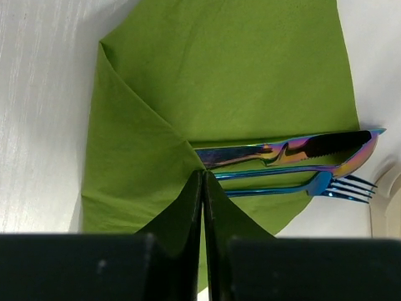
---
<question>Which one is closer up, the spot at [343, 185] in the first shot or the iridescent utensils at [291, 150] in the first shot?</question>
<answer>the iridescent utensils at [291, 150] in the first shot</answer>
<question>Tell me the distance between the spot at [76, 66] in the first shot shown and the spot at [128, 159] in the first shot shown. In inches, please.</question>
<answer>1.9 inches</answer>
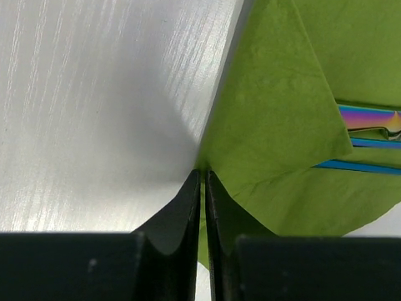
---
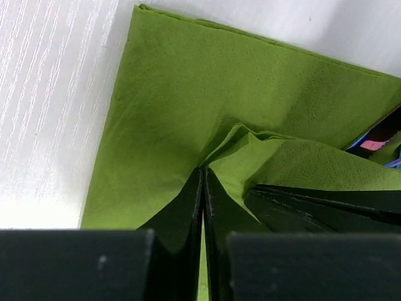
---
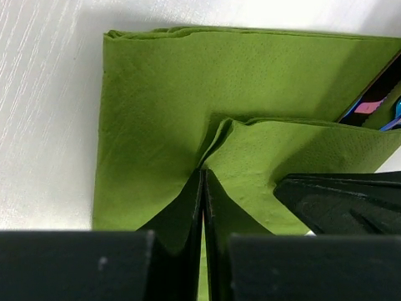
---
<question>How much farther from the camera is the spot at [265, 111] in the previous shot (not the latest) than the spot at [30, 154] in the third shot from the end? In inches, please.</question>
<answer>1.1 inches</answer>
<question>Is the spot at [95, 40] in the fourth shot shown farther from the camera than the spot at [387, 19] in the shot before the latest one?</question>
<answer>no</answer>
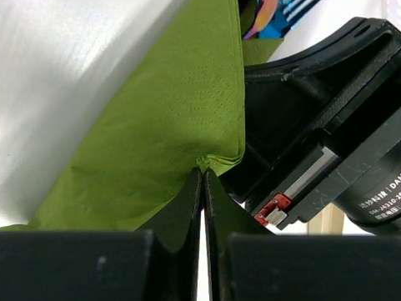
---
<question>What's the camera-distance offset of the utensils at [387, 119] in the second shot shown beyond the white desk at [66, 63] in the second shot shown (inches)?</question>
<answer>2.5 inches</answer>
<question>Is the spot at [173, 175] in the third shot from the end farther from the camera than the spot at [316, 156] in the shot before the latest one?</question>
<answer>no</answer>
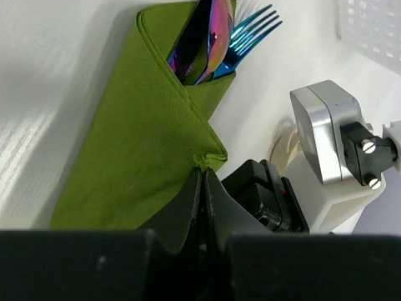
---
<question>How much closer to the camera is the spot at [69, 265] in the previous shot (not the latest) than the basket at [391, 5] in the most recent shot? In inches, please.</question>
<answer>8.4 inches</answer>
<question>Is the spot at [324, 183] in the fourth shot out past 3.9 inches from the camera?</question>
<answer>yes</answer>
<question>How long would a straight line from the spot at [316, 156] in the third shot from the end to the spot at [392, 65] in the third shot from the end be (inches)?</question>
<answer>2.4 inches</answer>
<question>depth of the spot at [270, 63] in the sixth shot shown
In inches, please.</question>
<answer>10.7 inches</answer>
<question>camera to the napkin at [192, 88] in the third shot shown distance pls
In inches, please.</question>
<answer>5.1 inches</answer>
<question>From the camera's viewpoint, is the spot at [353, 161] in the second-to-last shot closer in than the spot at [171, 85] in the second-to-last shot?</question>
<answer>yes</answer>
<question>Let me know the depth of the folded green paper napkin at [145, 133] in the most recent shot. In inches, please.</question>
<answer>6.6 inches</answer>
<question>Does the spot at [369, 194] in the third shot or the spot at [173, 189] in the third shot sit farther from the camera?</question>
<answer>the spot at [173, 189] in the third shot</answer>
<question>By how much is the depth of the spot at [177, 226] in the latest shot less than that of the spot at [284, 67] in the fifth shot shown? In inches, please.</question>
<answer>2.5 inches</answer>
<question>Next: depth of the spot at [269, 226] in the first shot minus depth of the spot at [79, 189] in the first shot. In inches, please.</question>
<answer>3.6 inches</answer>
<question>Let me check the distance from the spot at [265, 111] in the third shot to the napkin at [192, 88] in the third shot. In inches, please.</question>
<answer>1.5 inches</answer>
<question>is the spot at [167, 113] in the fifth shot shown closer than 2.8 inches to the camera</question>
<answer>no</answer>
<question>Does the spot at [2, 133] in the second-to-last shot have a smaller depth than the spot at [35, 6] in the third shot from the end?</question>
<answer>no</answer>
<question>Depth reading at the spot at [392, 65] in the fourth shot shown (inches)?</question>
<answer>6.5 inches</answer>
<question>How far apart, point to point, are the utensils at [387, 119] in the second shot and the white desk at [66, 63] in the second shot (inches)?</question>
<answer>6.2 inches</answer>
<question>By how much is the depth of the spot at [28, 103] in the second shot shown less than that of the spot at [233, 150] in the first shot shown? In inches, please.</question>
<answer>3.0 inches</answer>
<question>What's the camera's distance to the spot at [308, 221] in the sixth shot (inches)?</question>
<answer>6.2 inches</answer>
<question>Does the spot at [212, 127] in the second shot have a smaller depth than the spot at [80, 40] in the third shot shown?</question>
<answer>no</answer>
